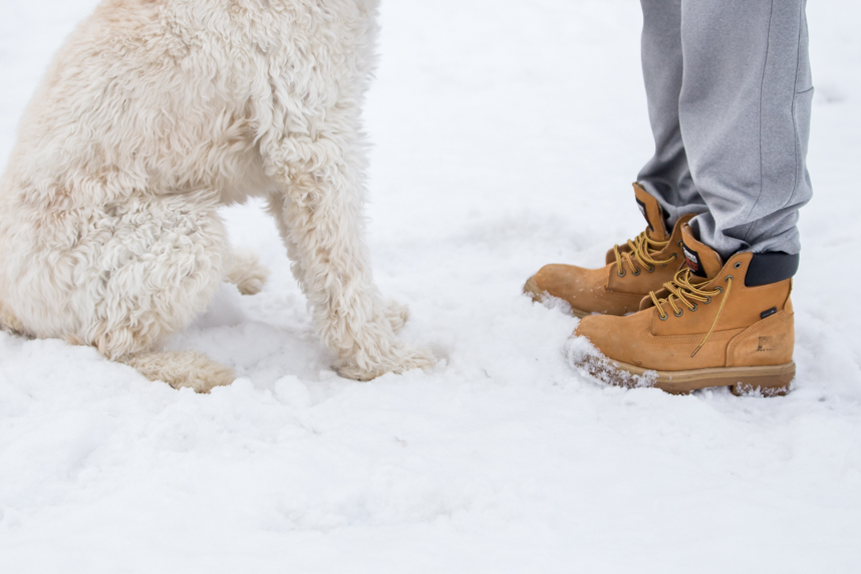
the rubber boot sole seen at (x=698, y=378) z distance from camera	1.184 m.
farther target (the spot at pixel (x=445, y=243), the tan work boot seen at (x=703, y=330))	The spot at pixel (x=445, y=243).
distance from camera to the spot at pixel (x=104, y=103)	1.081 m.
